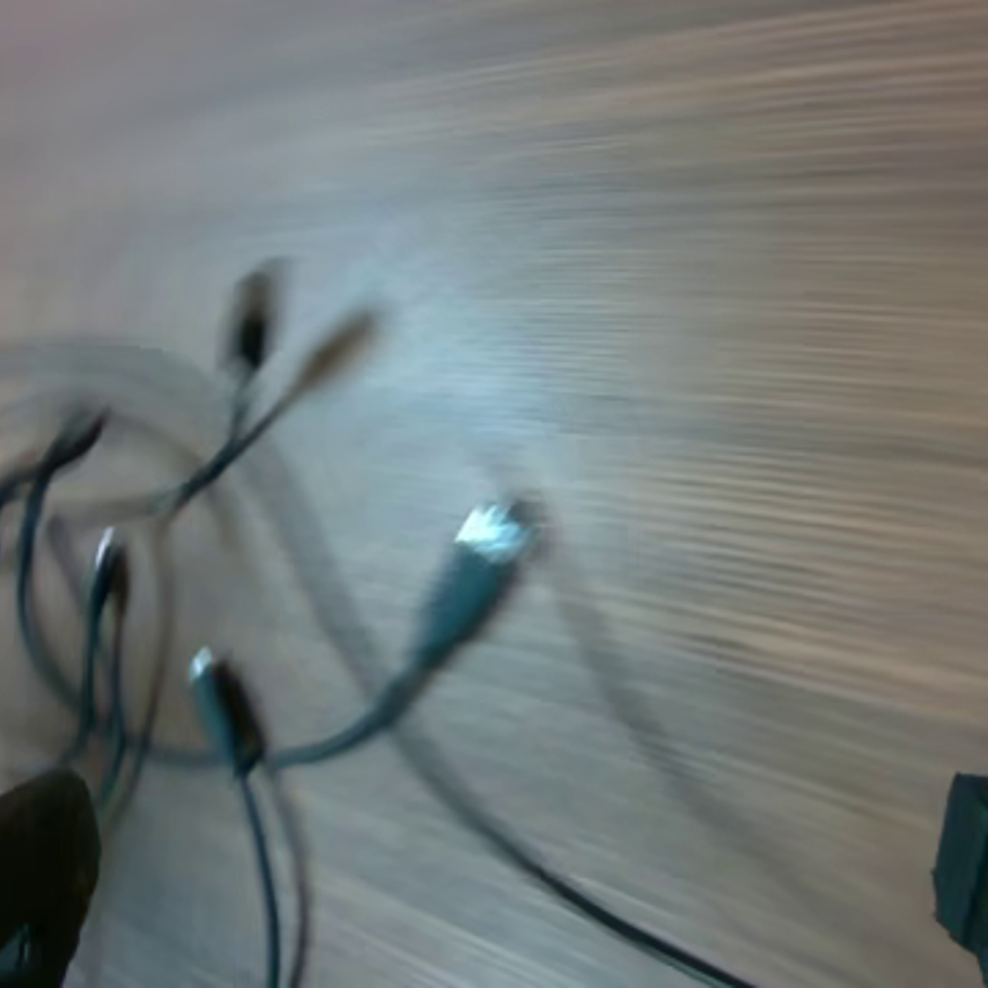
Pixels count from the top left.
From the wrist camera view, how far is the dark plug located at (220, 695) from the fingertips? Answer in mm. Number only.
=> 211
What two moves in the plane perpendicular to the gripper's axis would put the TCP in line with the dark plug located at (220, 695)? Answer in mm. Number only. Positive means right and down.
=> [-99, 103]
